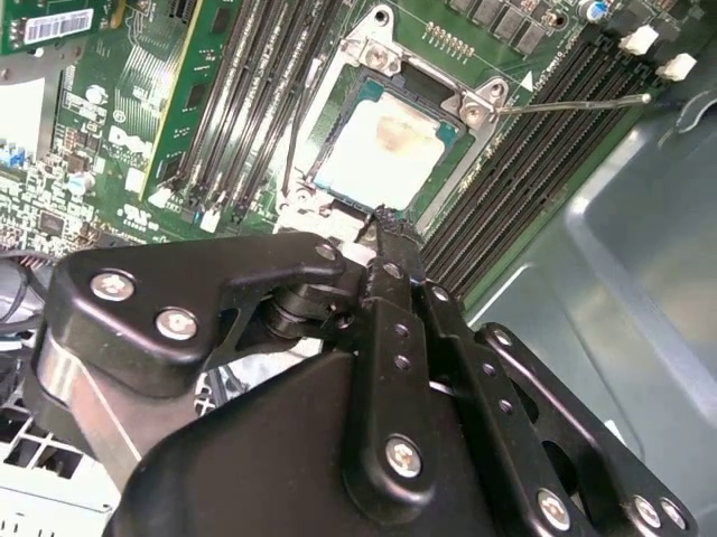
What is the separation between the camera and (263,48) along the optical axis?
0.175 m

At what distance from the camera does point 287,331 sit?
10.8cm

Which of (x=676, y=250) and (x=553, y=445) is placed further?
(x=676, y=250)

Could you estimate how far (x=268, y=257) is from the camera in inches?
3.91

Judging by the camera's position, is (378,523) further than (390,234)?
No

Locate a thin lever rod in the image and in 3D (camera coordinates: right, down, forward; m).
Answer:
(571, 103), at (0.089, -0.067, 0.181)

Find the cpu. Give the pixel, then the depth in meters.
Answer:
(381, 151), 0.193 meters

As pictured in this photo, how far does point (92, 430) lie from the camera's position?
0.066 metres

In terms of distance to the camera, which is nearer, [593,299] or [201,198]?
[593,299]

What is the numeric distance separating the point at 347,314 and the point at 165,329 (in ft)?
0.170

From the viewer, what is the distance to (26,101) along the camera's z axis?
0.180m

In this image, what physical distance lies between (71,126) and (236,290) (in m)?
0.164

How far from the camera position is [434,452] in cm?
6.6

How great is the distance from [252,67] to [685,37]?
17.2 cm

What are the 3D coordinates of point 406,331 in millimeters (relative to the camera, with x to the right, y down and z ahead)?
(10, 14, 94)

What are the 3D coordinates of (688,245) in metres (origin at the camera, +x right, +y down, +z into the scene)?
(0.116, -0.007, 0.153)

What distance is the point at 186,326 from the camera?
70 millimetres

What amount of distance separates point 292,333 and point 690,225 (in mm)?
146

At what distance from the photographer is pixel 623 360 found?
156 millimetres
